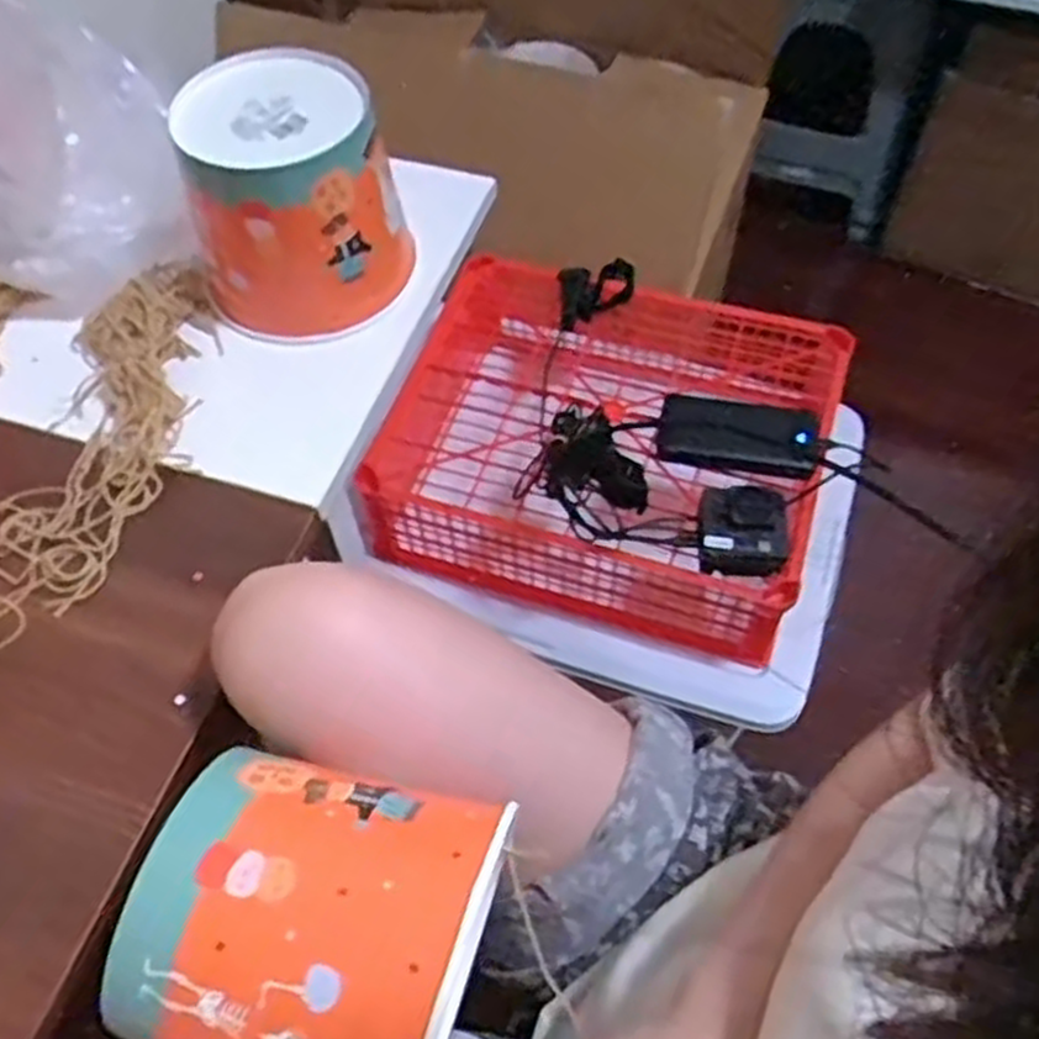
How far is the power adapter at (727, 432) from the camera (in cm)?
96.5
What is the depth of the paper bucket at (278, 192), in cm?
65.6
